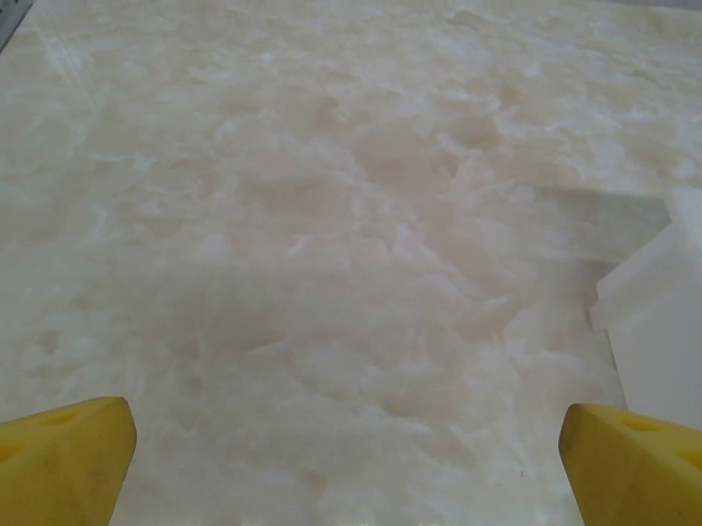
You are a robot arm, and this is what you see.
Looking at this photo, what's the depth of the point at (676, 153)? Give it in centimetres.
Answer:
32.0 centimetres
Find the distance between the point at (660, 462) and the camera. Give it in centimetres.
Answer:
6.7 centimetres
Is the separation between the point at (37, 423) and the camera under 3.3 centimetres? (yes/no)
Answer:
no
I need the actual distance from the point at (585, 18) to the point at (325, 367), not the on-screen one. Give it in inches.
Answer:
16.4 inches
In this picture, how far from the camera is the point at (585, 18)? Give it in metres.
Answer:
0.404 metres
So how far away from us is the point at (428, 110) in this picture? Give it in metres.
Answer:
0.321 metres
